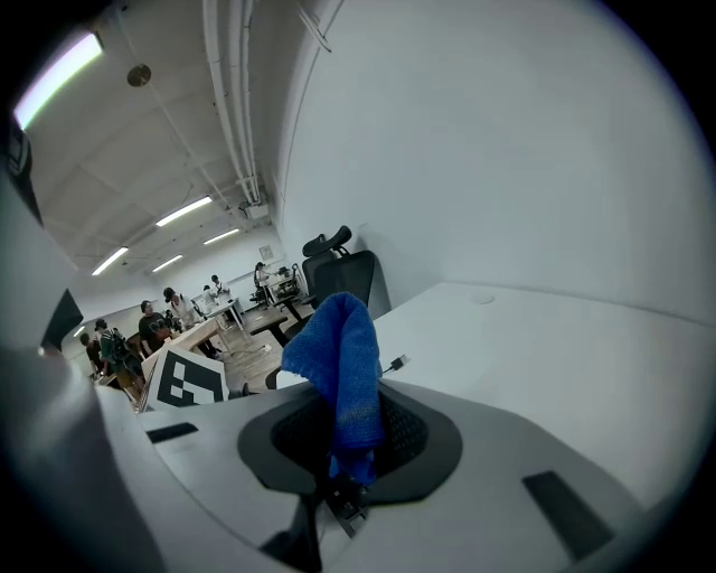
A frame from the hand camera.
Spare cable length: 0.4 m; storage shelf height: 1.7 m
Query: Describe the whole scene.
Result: A gripper holds a piece of fabric over a white table that stands against a plain white wall. Behind it are a black office chair and a black-and-white square marker. Farther back, several people are gathered around tables in a large room with strip lights and pipes on the ceiling.
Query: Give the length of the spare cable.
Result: 0.4 m
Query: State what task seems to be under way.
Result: The gripper seems to be picking up or moving a blue cloth at a white table.
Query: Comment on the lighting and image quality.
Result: The room is lit by bright ceiling strip lights, and the fisheye view is strongly curved with dark corners and a somewhat soft picture.
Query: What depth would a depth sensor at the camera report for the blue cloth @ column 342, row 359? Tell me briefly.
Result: It's 3.7 in away.
